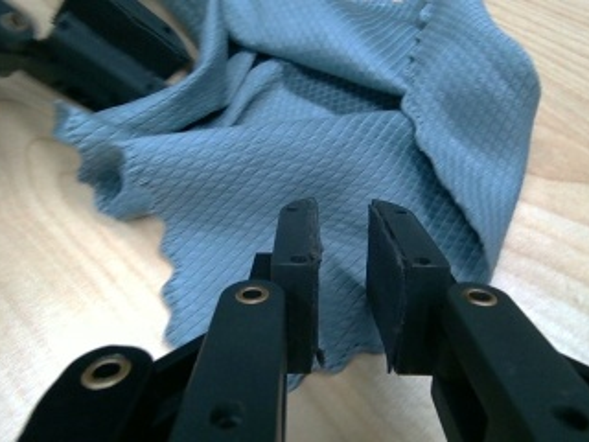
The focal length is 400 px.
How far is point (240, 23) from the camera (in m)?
0.152
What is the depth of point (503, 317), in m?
0.063
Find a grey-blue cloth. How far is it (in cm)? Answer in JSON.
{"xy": [350, 102], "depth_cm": 14.3}
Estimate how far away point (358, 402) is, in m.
0.103
